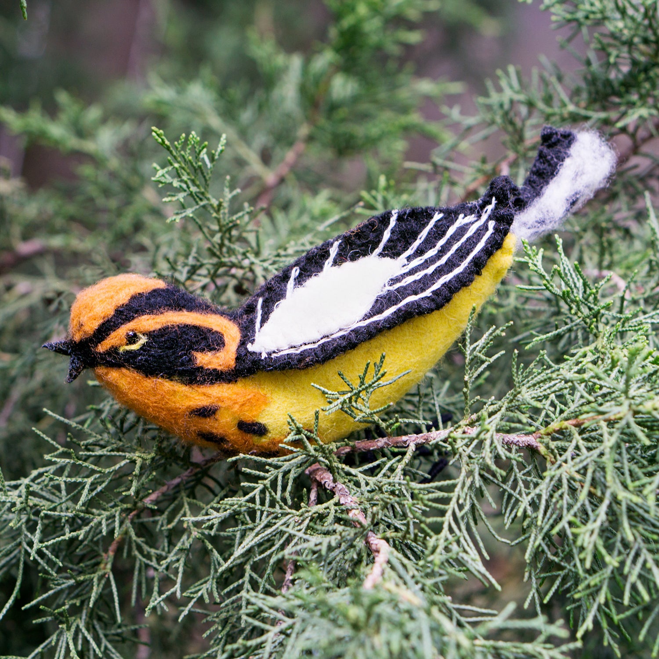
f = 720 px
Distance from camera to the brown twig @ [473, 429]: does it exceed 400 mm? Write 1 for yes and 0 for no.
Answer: 0
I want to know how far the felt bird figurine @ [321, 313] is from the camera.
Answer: 170 mm
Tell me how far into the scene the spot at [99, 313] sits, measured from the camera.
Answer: 168 mm
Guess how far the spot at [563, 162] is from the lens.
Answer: 185 mm
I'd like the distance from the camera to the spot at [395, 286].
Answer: 171 mm
